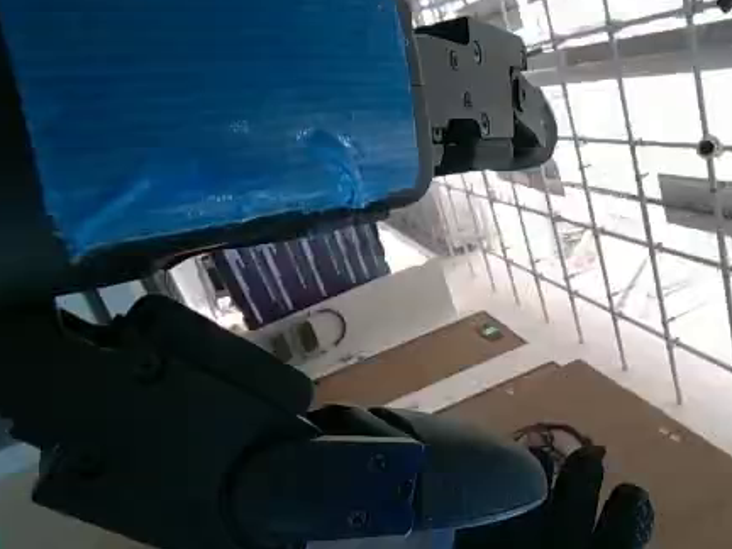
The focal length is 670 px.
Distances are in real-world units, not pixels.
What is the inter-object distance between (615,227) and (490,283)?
1.522m

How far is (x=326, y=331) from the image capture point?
15.297 ft

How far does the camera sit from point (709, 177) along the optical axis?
2.841 metres

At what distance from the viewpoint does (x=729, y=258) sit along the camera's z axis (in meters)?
2.835

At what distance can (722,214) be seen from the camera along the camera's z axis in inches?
110.63

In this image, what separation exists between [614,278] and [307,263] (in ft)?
9.261

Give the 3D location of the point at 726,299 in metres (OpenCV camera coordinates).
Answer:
(1.607, 0.107, 2.820)

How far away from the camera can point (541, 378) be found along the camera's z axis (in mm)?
3472

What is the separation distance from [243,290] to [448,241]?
4.017 meters

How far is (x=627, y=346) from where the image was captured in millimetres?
3545

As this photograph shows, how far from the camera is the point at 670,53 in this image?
9.511 ft

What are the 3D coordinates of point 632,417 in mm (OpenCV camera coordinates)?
(1203, 645, 2864)

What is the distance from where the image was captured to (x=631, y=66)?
317.6 centimetres

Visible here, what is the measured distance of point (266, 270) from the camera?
1412 mm

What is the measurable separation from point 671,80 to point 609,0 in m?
0.538

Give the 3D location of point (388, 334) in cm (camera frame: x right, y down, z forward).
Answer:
(16.8, 42.6, 466.7)
